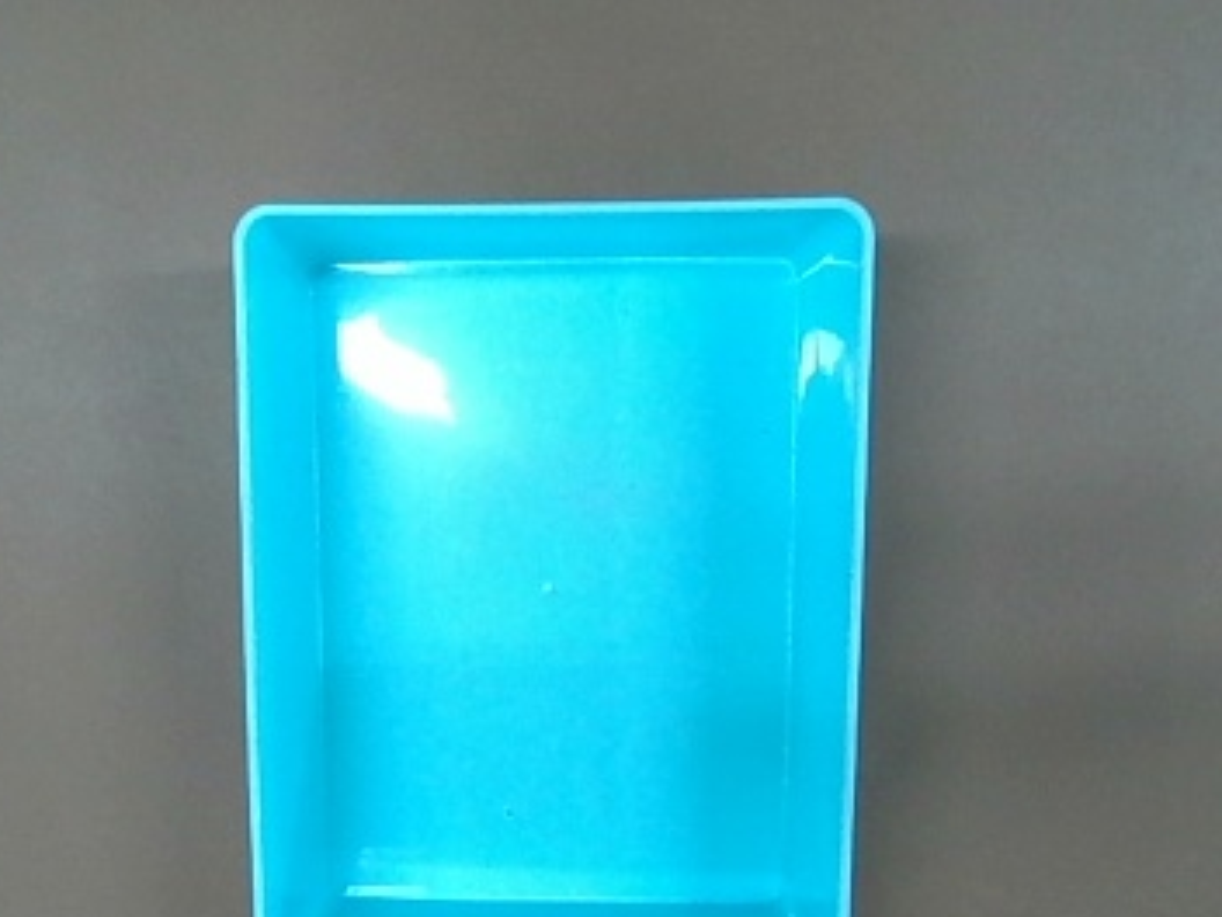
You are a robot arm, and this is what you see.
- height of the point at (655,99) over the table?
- 0 mm
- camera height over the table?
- 622 mm
